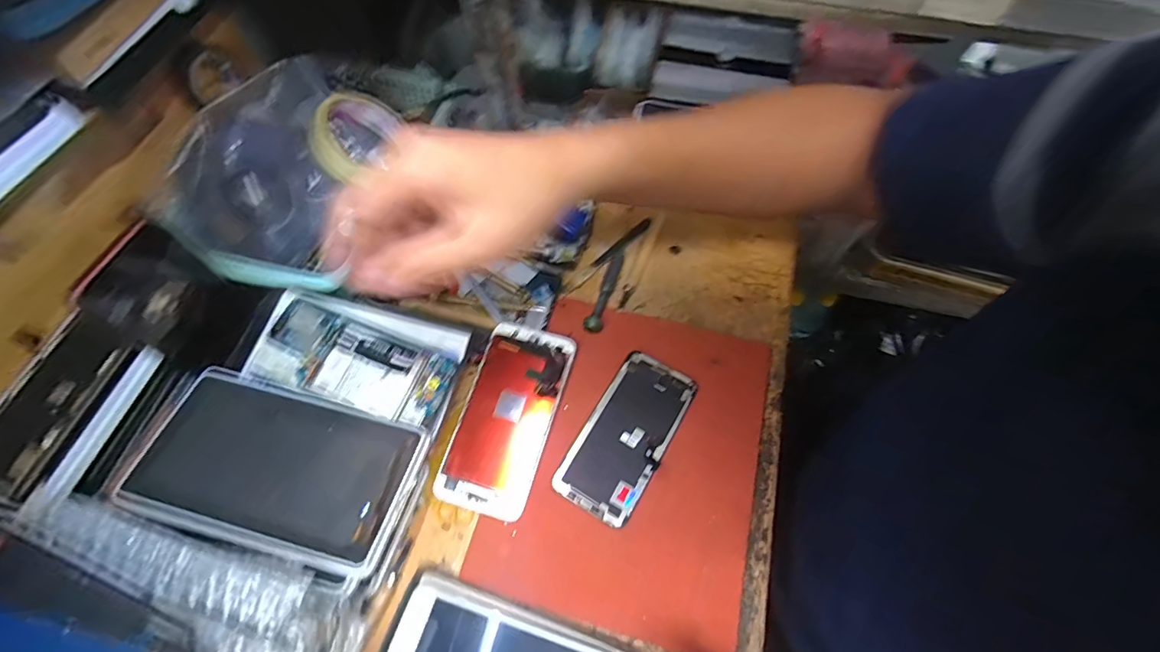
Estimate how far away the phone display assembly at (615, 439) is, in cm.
41.7
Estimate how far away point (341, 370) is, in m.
0.394
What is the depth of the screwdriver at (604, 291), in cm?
47.8
